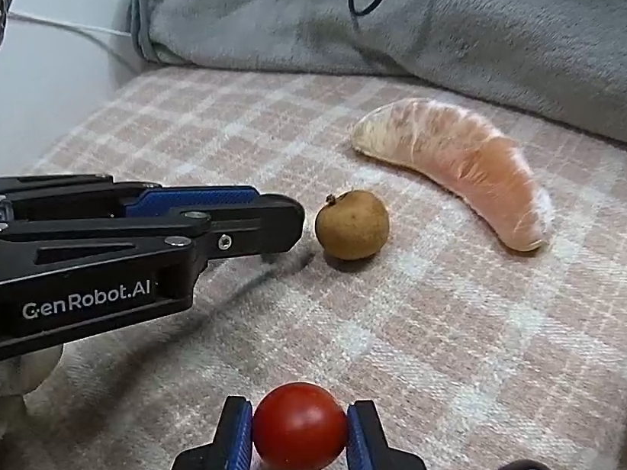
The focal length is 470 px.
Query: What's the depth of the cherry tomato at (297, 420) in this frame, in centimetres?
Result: Approx. 11.5 cm
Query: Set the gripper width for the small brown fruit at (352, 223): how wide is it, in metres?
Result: Approx. 0.028 m
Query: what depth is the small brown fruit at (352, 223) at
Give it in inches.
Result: Approx. 6.8 in
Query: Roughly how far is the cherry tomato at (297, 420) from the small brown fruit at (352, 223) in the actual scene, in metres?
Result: Approx. 0.084 m
